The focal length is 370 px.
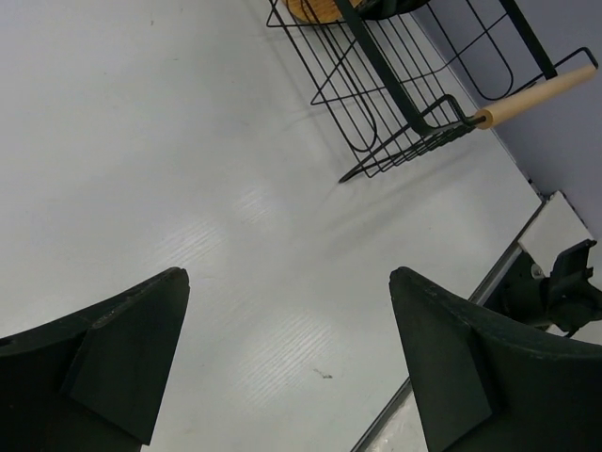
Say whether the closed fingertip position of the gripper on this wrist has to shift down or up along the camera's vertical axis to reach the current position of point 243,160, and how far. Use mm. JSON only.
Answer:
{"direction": "up", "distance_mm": 95}

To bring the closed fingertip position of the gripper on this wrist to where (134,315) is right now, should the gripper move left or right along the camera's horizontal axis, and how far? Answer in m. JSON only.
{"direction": "left", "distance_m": 0.042}

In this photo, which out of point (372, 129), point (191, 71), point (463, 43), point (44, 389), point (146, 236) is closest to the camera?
point (44, 389)

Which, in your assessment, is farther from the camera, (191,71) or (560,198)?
(560,198)

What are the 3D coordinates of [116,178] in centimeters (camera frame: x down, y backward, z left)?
(-5.0, -34.3, 17.6)

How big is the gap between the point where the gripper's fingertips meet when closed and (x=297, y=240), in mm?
262

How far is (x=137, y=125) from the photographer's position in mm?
370

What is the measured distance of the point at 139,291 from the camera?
4.43 inches

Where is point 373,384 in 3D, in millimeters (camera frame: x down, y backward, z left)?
(166, -399, -76)

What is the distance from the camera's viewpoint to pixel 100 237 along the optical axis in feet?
1.057

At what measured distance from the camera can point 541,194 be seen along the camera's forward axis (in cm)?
70.1

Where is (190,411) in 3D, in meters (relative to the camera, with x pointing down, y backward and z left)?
(0.155, -0.313, 0.097)

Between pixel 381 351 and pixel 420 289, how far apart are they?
0.329m

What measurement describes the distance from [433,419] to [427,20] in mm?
741

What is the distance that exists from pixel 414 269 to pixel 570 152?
416 mm

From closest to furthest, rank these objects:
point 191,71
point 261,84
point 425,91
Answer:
point 191,71 < point 261,84 < point 425,91

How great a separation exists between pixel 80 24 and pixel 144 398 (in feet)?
1.370

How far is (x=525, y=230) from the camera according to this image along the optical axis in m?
0.609

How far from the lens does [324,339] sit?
0.389m

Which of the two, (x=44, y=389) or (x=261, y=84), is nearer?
(x=44, y=389)

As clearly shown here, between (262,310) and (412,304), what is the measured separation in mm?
265

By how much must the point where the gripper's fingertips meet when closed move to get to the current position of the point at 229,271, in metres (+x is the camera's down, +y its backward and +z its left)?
(0.024, -0.216, 0.068)

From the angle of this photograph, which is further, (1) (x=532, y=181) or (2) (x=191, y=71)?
(1) (x=532, y=181)

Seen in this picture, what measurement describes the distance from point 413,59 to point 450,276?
14.43 inches

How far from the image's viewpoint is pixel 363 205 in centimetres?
46.9

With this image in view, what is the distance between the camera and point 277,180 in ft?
1.388

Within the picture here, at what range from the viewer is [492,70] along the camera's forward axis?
664 mm
